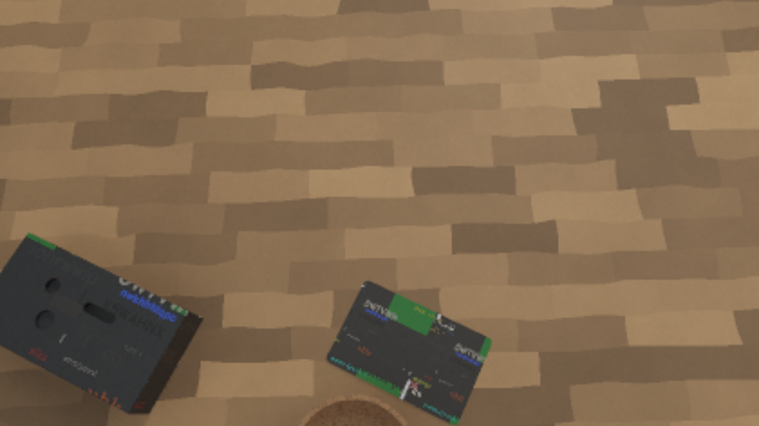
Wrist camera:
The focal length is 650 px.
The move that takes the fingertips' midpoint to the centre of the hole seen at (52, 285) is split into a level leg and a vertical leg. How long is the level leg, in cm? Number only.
24.5
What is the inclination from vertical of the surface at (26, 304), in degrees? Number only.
90
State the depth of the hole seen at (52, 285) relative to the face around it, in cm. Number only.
0.5
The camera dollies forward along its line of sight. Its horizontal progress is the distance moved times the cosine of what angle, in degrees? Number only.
73
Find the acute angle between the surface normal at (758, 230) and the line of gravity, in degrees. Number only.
0
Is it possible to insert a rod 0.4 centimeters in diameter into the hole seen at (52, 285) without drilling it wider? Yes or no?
Yes
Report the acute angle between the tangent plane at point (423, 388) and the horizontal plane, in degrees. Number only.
0
